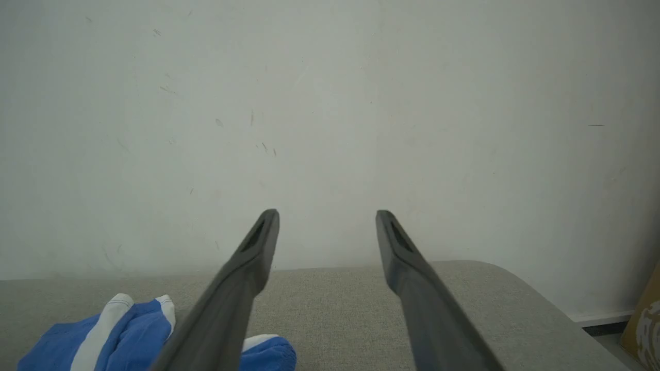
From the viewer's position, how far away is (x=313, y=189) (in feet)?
1.712

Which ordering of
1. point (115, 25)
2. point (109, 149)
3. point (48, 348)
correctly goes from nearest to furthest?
point (48, 348) → point (115, 25) → point (109, 149)

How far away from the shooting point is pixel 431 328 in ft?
0.200

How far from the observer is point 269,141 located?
489 millimetres

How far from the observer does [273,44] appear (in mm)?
438

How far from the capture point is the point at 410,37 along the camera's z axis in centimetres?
43.7

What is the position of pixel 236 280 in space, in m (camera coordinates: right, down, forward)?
(-0.027, 0.028, 0.075)

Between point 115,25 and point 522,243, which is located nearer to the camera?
point 115,25

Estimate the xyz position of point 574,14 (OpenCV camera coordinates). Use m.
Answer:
(0.440, -0.305, 0.422)

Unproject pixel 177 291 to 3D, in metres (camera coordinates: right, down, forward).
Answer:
(-0.238, 0.169, 0.401)

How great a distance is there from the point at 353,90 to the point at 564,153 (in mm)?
448

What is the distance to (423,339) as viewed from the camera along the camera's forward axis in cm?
6.3

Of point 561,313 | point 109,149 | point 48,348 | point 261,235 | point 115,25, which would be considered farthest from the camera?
point 109,149

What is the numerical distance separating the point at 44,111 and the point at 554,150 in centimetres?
100.4

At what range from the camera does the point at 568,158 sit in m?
0.503

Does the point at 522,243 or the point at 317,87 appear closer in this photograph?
the point at 317,87

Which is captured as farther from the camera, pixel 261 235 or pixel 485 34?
pixel 485 34

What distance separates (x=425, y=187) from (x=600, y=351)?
0.333 m

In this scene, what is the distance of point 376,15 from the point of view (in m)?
0.426

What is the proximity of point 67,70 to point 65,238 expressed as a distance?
0.369 m

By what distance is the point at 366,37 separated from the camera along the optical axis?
437mm

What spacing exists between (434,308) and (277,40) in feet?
1.579

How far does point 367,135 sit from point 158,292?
444 mm
